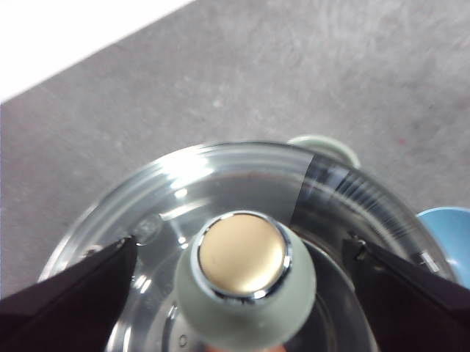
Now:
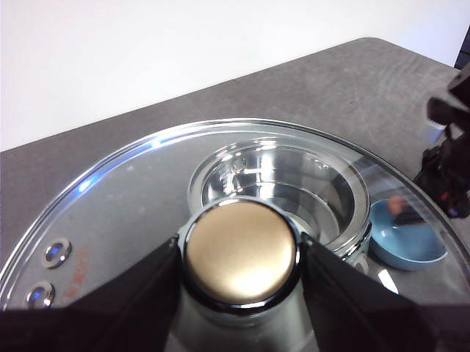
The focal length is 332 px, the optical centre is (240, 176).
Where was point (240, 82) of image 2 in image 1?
[125, 46]
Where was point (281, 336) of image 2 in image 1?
moved
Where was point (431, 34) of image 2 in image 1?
out of view
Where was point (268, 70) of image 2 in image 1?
[162, 20]
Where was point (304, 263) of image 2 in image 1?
on the gripper
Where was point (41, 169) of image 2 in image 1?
out of view
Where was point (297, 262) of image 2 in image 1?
on the gripper
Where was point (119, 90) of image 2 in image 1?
out of view
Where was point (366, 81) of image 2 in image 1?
[301, 16]
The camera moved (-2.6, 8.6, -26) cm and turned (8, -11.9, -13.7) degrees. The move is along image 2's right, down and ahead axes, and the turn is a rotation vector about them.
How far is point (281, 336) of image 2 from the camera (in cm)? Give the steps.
Match in image 1: it moved, so can't triangulate
Depth by eye ≈ 11.6 cm
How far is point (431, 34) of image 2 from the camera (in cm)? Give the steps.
Match in image 1: out of view, so can't triangulate
Depth by eye ≈ 130.2 cm
